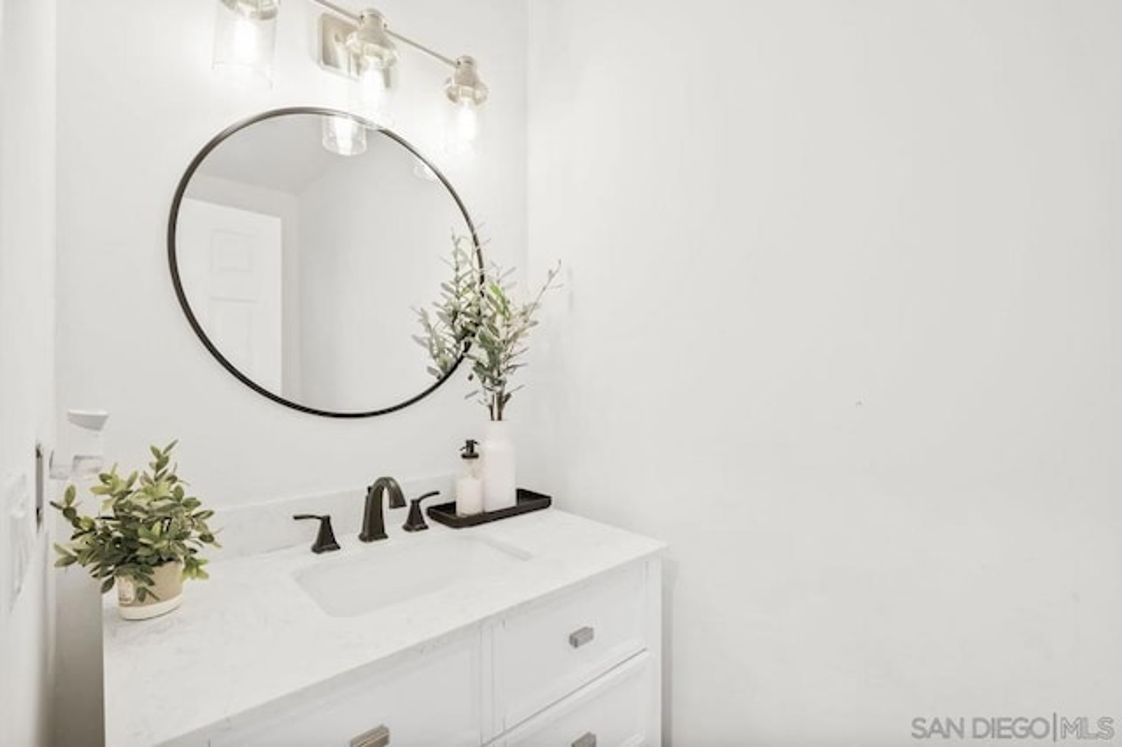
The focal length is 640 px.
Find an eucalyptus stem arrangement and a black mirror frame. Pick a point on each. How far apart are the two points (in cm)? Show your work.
Eucalyptus stem arrangement: at (481, 325), depth ≈ 144.7 cm
Black mirror frame: at (179, 283), depth ≈ 118.1 cm
Difference across the image ≈ 52.3 cm
Depth difference = 144.7 − 118.1 = 26.6 cm
Total distance = √(difference across the image² + depth difference²) = √(52.3² + 26.6²) = 58.7 cm
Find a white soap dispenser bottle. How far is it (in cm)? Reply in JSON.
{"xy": [468, 481], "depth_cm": 143.3}
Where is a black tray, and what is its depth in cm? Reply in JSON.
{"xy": [488, 516], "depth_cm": 141.6}
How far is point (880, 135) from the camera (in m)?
1.100
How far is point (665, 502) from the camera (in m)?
1.393
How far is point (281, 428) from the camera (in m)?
1.294
